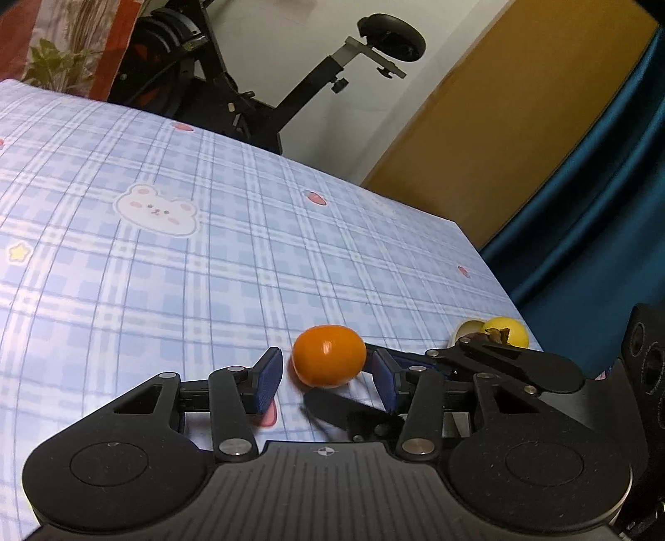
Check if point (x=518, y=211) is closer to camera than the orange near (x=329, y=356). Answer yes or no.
no
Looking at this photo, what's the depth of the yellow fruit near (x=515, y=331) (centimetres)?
Approximately 26.2cm.
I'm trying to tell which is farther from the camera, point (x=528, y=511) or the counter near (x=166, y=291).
The counter near (x=166, y=291), it's more distant.
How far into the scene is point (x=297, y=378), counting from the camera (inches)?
Looks like 6.7in.
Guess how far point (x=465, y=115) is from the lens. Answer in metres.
It's 0.502m away.
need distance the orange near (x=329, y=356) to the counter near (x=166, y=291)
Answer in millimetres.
About 98mm, straight-line.
